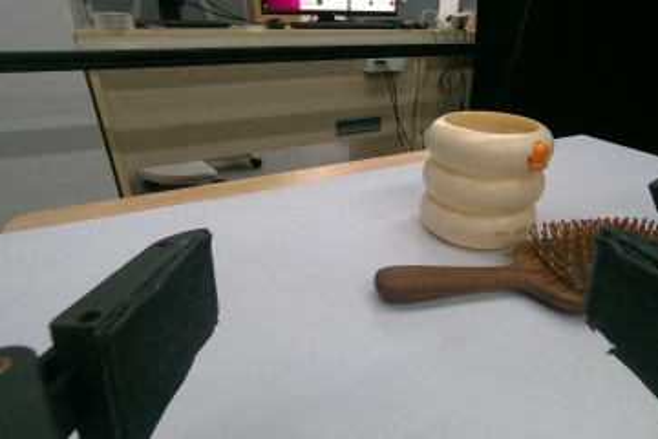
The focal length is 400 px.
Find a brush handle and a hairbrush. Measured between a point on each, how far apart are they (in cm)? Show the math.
Brush handle: pixel (408, 284), depth ≈ 26.1 cm
Hairbrush: pixel (549, 269), depth ≈ 27.2 cm
Difference across the image ≈ 9.9 cm
Depth difference = 27.2 - 26.1 = 1.1 cm
Total distance = √(difference across the image² + depth difference²) = √(9.9² + 1.1²) = 10.0 cm
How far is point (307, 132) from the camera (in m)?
1.549
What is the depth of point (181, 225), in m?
0.362
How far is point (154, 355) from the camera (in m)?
0.067
